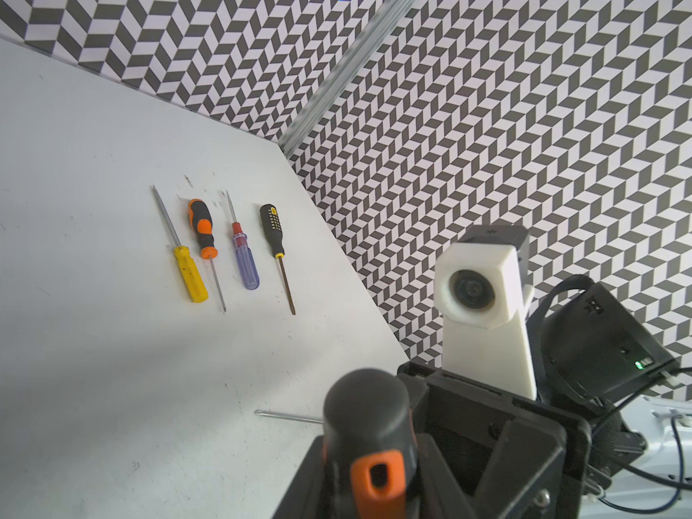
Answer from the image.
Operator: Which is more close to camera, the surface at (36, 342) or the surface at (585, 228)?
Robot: surface at (36, 342)
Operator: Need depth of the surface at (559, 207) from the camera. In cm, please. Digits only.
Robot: 56
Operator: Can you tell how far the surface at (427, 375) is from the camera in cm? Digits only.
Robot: 16
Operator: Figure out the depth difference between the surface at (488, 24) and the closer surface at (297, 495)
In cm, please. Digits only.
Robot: 53
